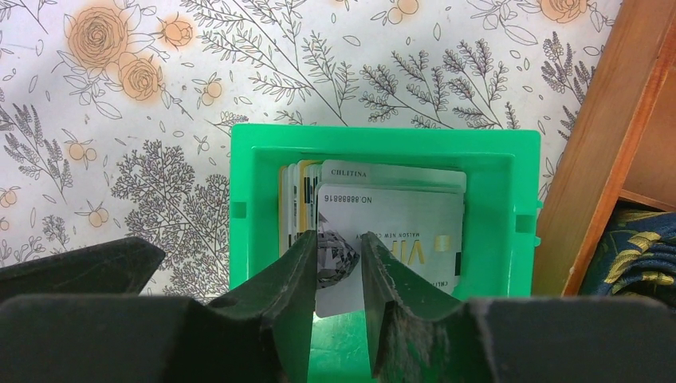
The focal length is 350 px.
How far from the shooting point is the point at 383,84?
20.7 centimetres

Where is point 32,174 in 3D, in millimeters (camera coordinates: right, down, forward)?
(-213, -15, 235)

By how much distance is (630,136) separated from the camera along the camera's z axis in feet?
0.493

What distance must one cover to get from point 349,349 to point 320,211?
0.393 ft

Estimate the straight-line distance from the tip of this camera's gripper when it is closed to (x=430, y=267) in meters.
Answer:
0.048

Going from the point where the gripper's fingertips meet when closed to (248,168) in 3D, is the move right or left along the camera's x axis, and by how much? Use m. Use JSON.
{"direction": "left", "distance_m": 0.037}

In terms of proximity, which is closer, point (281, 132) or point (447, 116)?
point (281, 132)

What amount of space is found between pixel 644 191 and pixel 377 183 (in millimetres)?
160

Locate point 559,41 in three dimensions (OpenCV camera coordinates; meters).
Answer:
(0.125, -0.088, 0.195)

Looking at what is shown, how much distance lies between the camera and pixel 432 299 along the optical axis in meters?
0.076

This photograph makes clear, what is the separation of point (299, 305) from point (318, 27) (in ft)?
0.589

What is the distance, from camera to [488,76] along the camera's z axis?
0.200 metres

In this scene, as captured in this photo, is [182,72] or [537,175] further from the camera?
[182,72]

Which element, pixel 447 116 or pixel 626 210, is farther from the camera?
pixel 447 116

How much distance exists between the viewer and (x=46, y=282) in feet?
0.325

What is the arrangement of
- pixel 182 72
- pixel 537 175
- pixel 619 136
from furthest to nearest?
pixel 182 72
pixel 619 136
pixel 537 175

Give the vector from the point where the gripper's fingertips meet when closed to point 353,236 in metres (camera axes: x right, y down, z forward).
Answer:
(0.006, -0.001, -0.003)

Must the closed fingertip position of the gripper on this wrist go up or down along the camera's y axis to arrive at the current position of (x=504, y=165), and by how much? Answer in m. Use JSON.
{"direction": "up", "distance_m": 0.030}

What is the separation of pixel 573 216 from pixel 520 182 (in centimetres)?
6.1

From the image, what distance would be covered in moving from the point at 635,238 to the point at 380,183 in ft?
0.347

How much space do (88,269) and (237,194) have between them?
2.18 inches

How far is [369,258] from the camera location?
0.111 m

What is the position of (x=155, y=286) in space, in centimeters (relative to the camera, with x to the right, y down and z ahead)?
(-12.5, 6.1, 22.9)

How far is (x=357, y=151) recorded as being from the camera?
14.1cm

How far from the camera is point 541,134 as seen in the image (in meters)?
0.199

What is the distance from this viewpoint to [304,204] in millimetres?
149

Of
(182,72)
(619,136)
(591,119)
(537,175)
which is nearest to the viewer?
(537,175)
